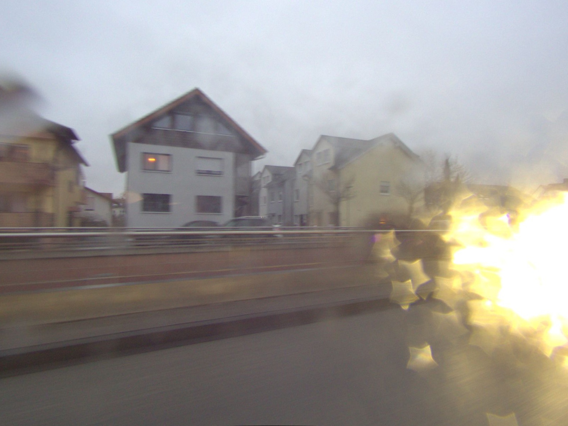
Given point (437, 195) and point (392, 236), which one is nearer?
point (392, 236)

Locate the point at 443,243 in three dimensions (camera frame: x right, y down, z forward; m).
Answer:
(4.03, 0.74, 8.95)

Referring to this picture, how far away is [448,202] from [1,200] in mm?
39866

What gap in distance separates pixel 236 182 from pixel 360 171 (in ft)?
38.5

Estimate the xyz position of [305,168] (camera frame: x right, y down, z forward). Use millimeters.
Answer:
(2337, -4805, 38892)

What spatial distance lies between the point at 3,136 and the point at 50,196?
4149 millimetres

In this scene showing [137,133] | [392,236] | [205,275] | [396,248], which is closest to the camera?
[396,248]

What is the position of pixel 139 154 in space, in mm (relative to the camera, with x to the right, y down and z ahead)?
(-9827, -3784, 23538)

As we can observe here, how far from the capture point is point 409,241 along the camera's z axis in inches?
318

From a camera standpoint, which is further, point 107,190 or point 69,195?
point 107,190

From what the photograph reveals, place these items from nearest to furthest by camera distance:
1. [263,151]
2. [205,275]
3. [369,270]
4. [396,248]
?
[369,270], [396,248], [205,275], [263,151]

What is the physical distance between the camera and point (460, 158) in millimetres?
41110

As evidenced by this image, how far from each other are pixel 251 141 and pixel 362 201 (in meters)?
11.7

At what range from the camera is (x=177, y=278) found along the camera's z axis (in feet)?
43.4

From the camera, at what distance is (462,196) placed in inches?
1028

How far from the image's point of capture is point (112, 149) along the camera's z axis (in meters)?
27.5

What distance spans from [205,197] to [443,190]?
89.7 ft

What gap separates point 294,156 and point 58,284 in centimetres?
3152

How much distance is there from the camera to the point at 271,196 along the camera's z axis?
44.6m

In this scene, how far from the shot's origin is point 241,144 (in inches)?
1046

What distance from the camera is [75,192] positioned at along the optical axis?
3072 centimetres

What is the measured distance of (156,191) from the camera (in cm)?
2407

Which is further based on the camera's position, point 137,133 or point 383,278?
point 137,133
